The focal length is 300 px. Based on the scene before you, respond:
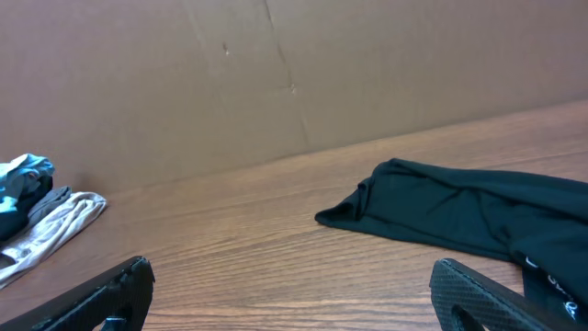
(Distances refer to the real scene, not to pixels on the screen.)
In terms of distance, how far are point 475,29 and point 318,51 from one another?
27.3 centimetres

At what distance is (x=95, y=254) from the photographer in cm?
52.5

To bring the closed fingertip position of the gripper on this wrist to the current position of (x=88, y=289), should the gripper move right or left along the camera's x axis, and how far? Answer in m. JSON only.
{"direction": "left", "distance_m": 0.047}

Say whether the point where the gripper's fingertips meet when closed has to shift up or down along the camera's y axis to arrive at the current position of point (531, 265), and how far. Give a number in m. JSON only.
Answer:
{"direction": "down", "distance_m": 0.048}

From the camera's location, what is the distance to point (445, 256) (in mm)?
314

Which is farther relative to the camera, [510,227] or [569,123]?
[569,123]

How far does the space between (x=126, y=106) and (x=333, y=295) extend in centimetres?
60.0

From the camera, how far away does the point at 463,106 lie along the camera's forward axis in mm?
571

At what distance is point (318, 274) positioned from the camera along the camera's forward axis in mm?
341

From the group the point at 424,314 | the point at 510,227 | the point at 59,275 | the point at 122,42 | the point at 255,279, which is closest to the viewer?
the point at 424,314

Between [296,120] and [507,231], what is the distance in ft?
1.391

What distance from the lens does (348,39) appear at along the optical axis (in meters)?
0.542

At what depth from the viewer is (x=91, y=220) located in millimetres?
649

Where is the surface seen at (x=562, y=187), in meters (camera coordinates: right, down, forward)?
(0.283, 0.024, 0.307)

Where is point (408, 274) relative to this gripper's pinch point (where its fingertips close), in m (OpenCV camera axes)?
(0.121, 0.079, 0.212)

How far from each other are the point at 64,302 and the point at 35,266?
0.660 meters

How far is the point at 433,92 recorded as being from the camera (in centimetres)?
56.7

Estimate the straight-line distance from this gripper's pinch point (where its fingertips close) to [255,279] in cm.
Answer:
29.0

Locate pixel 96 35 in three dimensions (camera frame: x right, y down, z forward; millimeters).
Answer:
(-387, -256, 588)

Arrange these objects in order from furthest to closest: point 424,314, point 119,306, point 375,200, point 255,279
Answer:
point 375,200, point 255,279, point 424,314, point 119,306

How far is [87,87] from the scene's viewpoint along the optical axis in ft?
2.120

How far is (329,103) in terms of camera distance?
1.976ft

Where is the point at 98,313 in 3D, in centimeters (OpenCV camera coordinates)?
(-4.6, 3.5, 7.0)

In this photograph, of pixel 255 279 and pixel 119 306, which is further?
pixel 255 279

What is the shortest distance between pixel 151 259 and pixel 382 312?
35.5 cm

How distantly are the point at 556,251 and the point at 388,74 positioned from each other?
0.405m

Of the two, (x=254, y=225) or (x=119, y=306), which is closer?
(x=119, y=306)
